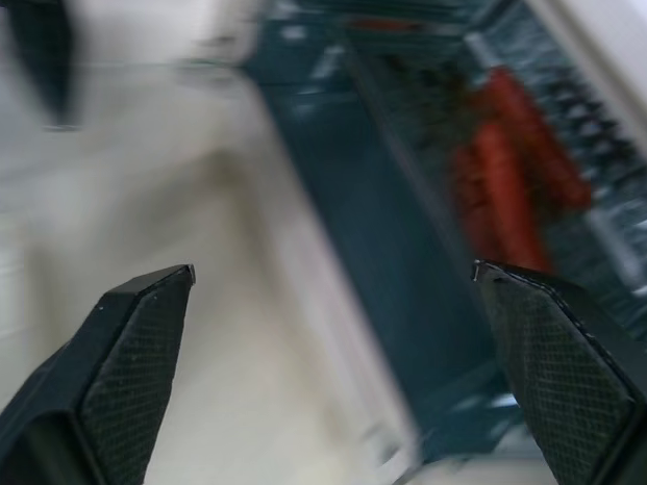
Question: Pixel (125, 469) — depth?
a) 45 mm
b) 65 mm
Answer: b

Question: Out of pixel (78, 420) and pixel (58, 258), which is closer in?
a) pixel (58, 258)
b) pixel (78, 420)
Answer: b

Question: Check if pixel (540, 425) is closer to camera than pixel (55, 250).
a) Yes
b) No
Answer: a

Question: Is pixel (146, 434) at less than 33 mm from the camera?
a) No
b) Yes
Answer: a

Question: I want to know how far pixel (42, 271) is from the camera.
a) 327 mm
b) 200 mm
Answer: b

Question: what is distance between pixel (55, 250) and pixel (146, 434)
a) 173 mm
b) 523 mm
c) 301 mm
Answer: a

